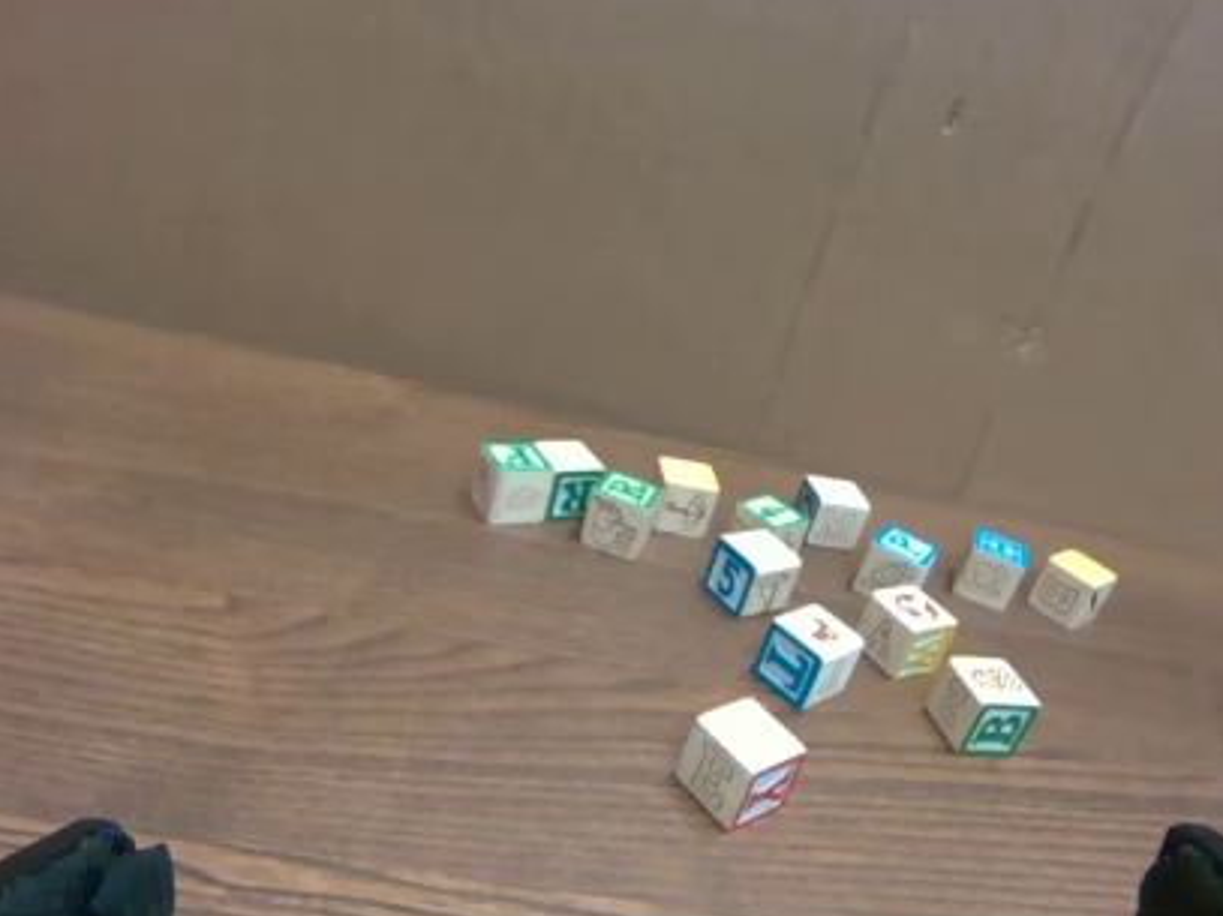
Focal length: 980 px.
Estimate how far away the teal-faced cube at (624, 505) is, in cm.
48.3
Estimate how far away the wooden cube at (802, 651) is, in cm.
41.4
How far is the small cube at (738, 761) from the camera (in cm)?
35.2
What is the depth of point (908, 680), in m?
0.46
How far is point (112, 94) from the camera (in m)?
0.56
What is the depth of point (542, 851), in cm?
31.9
